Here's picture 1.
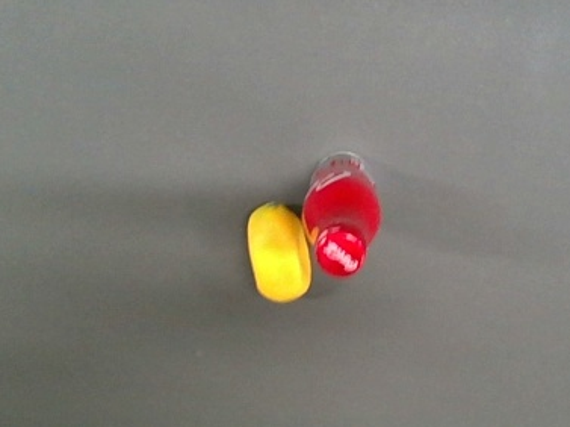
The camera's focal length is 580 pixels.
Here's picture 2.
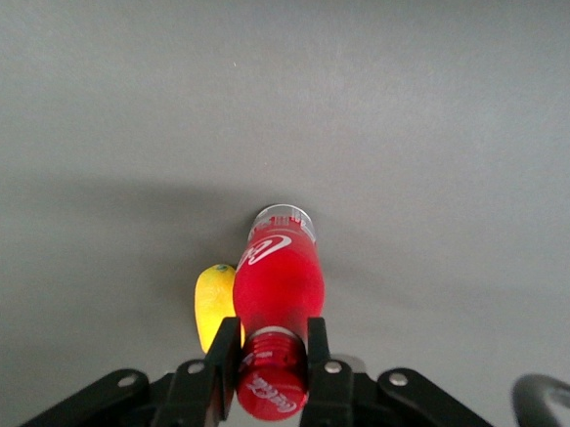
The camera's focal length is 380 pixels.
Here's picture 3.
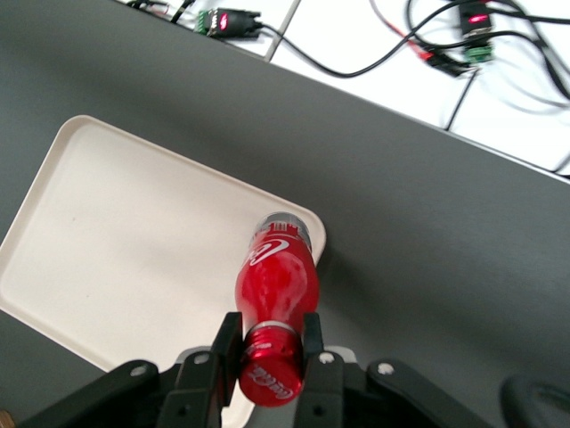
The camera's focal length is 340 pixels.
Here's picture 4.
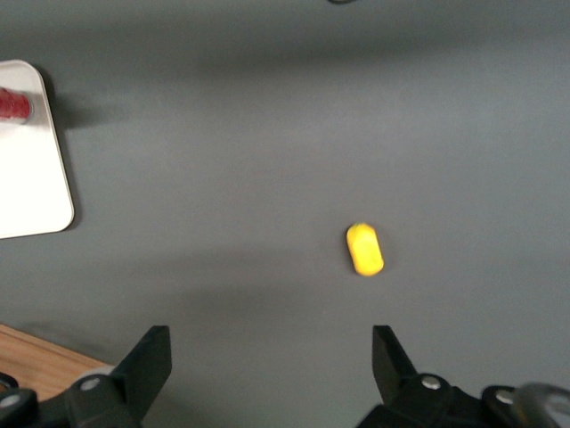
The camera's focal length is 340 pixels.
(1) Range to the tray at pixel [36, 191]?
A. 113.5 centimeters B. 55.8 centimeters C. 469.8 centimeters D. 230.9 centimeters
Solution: B. 55.8 centimeters
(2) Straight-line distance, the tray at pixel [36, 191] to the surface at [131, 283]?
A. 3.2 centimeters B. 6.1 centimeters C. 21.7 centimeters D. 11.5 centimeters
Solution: C. 21.7 centimeters
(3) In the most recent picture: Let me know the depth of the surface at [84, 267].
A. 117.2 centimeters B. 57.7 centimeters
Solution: B. 57.7 centimeters
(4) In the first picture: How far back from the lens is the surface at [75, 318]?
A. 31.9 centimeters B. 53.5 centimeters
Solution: B. 53.5 centimeters
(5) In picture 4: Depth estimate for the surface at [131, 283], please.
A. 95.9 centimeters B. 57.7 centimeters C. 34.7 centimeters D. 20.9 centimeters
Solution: B. 57.7 centimeters
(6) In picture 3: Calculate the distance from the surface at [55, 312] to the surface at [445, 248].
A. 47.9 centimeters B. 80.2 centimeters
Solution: A. 47.9 centimeters
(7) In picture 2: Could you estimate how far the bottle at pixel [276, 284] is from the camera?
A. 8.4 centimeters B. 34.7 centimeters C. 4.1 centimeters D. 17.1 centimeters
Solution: D. 17.1 centimeters
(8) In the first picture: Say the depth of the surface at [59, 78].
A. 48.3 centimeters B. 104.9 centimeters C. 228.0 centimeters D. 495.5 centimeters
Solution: A. 48.3 centimeters
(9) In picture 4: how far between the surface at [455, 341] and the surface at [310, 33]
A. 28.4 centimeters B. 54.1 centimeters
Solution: B. 54.1 centimeters
